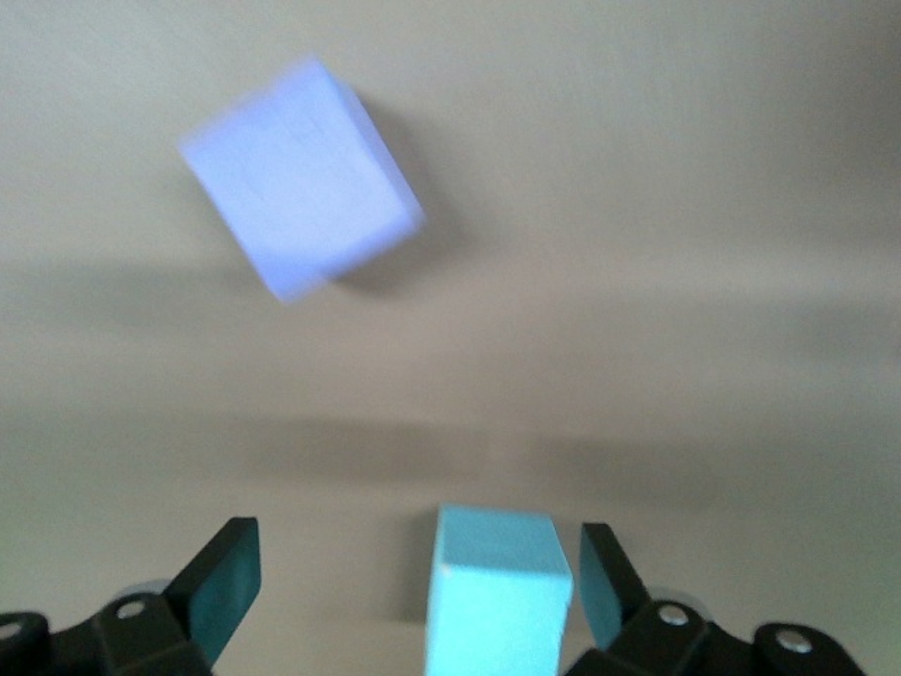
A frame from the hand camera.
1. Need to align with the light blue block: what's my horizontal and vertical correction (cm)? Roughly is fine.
right 3, then down 5
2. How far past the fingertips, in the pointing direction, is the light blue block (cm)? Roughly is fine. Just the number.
7
